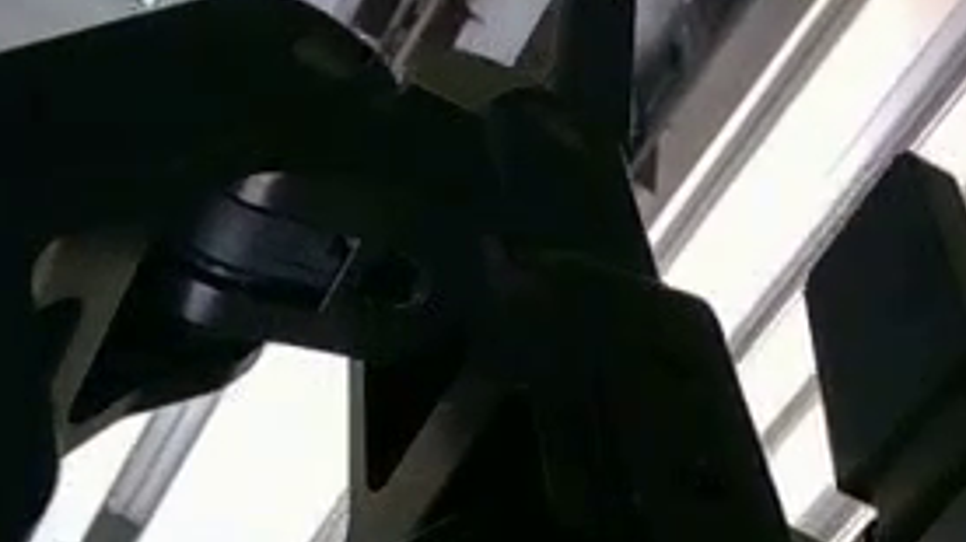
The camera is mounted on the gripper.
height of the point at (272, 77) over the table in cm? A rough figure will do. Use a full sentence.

Relative to the table, the height of the point at (272, 77) is 11 centimetres.

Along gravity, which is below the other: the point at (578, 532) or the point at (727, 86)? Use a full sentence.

The one that's lower is the point at (727, 86).

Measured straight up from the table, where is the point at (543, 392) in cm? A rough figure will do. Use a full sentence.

Measured up from the table, the point at (543, 392) is at 13 centimetres.

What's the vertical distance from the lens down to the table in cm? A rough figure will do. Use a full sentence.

The camera is 20 centimetres above the table.

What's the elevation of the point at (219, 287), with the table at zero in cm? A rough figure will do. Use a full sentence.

Measured up from the table, the point at (219, 287) is at 12 centimetres.

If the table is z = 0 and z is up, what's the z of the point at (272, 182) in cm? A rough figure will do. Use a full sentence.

Measured up from the table, the point at (272, 182) is at 12 centimetres.

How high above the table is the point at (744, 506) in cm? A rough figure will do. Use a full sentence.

Relative to the table, the height of the point at (744, 506) is 14 centimetres.

